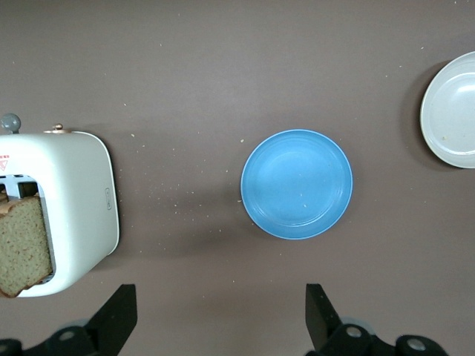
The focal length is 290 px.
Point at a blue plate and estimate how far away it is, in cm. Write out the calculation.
Position in the image: (297, 178)
Edges: (256, 224), (336, 144)
Size in pixels = sqrt((336 - 256)**2 + (224 - 144)**2) = 113 px
Real size ~ 19.8 cm
Distance = focal length * real size / size in pixels = 290 * 19.8 / 113 = 50.8 cm
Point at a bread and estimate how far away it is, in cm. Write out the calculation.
Position in the image: (25, 259)
Edges: (26, 197), (26, 288)
Size in pixels = 288 - 197 = 91 px
Real size ~ 11.2 cm
Distance = focal length * real size / size in pixels = 290 * 11.2 / 91 = 35.7 cm
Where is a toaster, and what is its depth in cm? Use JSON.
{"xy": [67, 162], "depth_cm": 38.5}
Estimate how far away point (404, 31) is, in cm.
48.8
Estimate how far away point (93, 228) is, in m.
0.437
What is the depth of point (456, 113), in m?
0.506
